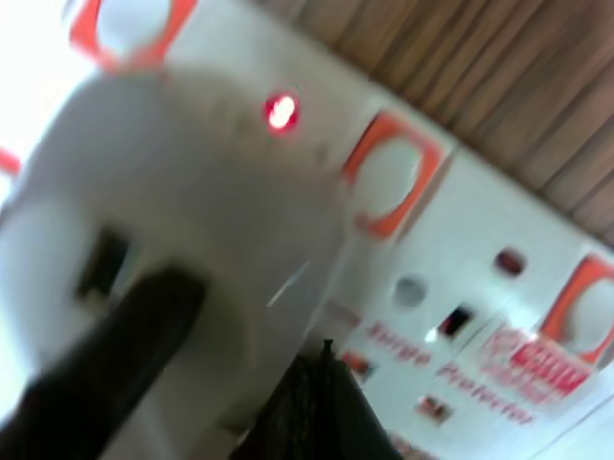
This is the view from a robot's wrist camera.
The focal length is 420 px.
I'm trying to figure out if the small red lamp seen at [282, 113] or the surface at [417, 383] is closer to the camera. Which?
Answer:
The small red lamp seen at [282, 113]
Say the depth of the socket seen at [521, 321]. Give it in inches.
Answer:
3.4 inches
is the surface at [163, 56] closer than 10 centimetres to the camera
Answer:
Yes
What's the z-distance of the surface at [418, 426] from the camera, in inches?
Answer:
4.0 inches
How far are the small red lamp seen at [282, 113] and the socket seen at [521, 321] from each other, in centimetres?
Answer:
6.6 centimetres
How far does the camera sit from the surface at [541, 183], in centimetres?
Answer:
10.0 centimetres
